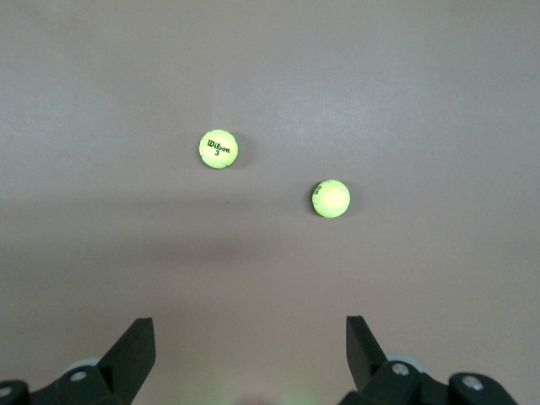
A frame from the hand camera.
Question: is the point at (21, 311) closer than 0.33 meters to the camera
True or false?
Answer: false

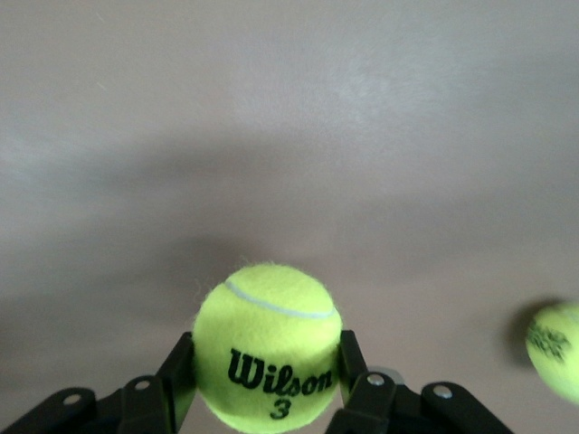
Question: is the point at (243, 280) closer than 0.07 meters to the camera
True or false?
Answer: false

